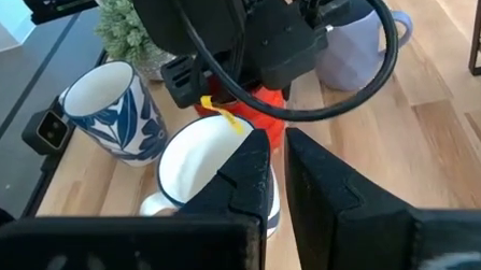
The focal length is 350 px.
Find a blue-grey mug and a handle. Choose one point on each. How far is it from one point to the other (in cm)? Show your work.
Blue-grey mug: at (137, 132), depth ≈ 38.3 cm
Handle: at (156, 202), depth ≈ 26.2 cm
Gap across the image ≈ 6.2 cm
Depth gap = 38.3 − 26.2 = 12.1 cm
Total distance = √(gap across the image² + depth gap²) = √(6.2² + 12.1²) = 13.6 cm
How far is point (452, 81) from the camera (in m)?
0.38
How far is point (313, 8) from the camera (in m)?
0.29
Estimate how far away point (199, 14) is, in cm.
19.5
